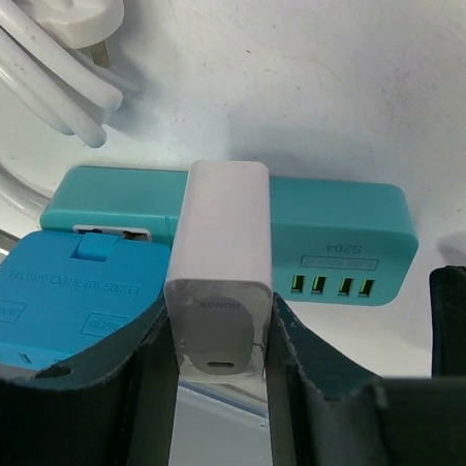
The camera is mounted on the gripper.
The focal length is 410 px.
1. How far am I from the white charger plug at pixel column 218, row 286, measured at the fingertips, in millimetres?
42
